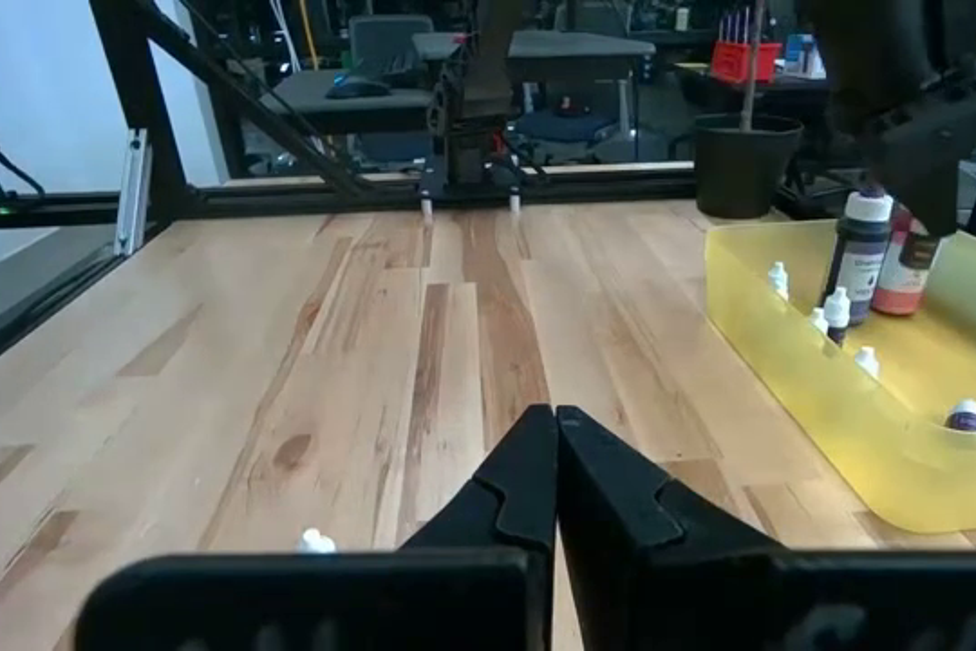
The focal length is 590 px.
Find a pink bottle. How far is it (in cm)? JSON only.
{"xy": [913, 246], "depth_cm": 42.6}
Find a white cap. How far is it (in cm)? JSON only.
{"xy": [868, 208], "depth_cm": 41.3}
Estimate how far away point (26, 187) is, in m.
0.808
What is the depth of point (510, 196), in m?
0.733
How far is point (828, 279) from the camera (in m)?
0.446
